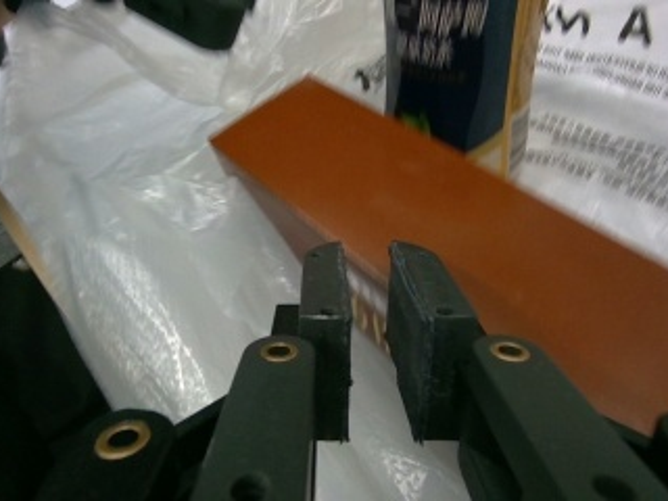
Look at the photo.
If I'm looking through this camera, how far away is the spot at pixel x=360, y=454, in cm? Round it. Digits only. 15
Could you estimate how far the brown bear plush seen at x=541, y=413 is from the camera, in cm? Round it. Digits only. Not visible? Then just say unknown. unknown
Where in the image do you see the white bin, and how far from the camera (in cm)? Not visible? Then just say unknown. unknown
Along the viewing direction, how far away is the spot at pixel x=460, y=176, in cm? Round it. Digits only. 11
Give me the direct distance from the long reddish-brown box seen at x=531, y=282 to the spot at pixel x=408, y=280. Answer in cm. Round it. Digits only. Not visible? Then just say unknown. 3
